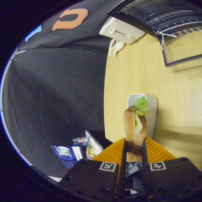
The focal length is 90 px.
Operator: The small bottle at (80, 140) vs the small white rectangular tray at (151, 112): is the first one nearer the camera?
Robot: No
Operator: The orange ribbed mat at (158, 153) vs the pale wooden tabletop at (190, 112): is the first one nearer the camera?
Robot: Yes
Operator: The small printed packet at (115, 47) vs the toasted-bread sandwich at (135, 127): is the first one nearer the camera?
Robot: No
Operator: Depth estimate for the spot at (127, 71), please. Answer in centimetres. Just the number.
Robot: 31.7
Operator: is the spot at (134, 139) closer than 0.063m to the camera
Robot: No
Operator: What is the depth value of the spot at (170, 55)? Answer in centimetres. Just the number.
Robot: 15.6
